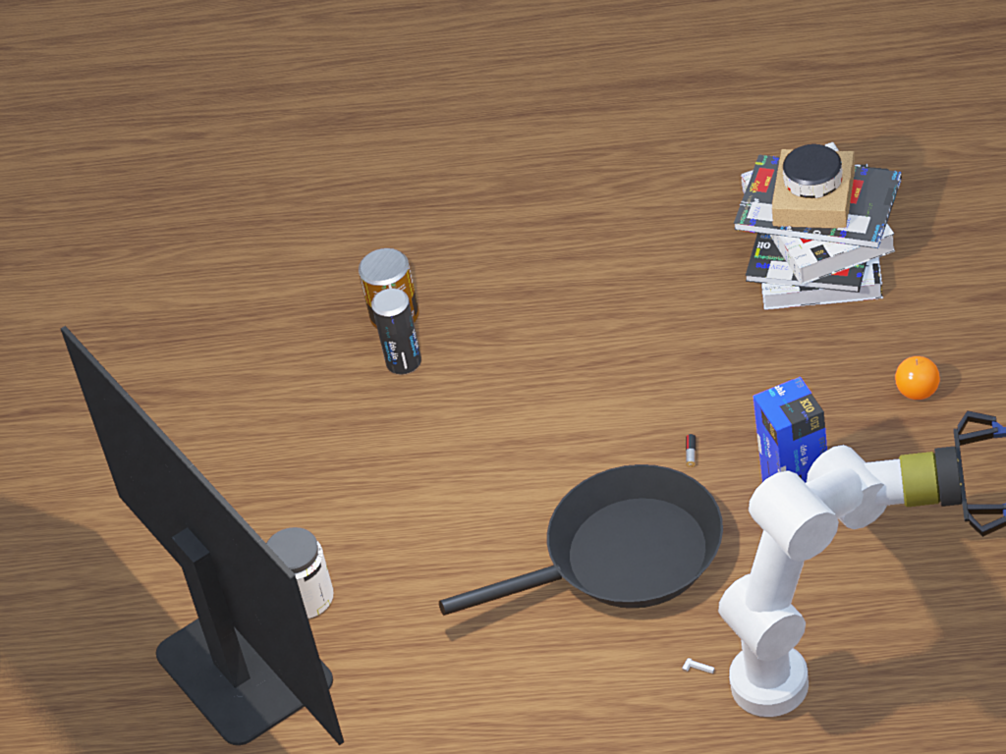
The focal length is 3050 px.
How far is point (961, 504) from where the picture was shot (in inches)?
158.19

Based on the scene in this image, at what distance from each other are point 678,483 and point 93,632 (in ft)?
2.719

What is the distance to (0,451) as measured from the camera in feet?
14.596

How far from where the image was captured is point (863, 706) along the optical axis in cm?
394.3

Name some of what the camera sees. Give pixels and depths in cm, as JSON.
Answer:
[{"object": "jar", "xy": [306, 566], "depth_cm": 408.8}, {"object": "can", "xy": [396, 331], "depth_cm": 437.2}]

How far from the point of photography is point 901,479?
4.007 m

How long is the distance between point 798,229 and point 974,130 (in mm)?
397

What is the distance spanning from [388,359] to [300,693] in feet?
2.257

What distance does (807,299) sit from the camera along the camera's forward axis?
4425 mm

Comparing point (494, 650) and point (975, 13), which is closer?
point (494, 650)

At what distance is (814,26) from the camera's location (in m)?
4.833

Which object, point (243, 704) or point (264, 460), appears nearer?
point (243, 704)

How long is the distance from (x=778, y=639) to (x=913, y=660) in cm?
23.4

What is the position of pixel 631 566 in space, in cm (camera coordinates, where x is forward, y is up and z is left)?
(414.3, -25.8, -17.4)

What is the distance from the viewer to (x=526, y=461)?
430.0cm

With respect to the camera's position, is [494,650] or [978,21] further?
[978,21]

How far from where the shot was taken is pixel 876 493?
13.163ft

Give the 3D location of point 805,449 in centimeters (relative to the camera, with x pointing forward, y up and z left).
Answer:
(408.6, -9.7, -40.4)
